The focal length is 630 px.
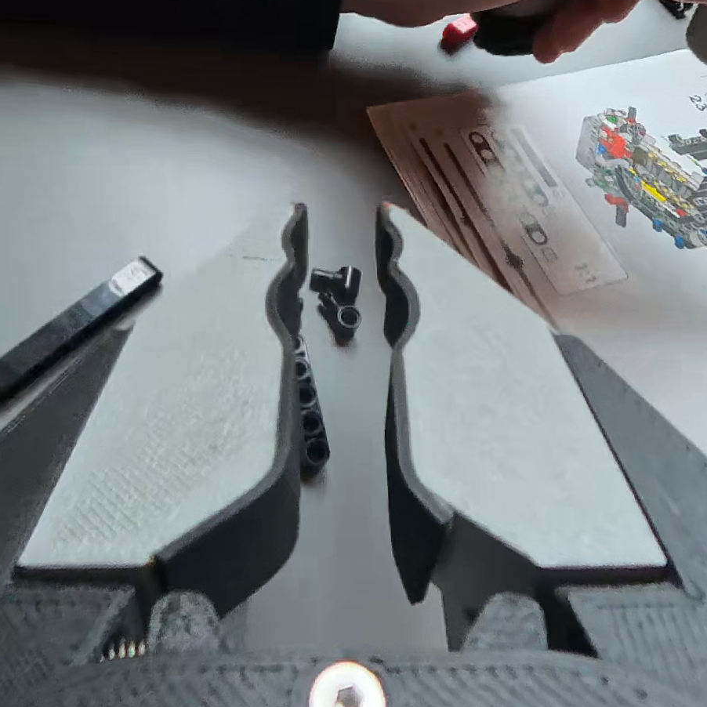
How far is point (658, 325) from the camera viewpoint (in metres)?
0.21

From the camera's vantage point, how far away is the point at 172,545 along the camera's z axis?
0.224 feet

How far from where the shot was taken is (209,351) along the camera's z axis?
92mm

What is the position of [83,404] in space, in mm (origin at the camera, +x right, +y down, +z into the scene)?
(-35, 6, 83)

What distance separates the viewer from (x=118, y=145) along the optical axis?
20.4cm

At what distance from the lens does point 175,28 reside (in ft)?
0.73

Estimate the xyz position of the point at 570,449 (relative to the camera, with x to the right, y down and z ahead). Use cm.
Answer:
(2.6, 1.1, 8.0)

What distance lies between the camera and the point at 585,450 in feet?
0.26

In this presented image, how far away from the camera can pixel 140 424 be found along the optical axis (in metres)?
0.08

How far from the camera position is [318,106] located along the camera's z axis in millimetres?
230

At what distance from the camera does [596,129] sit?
256 mm
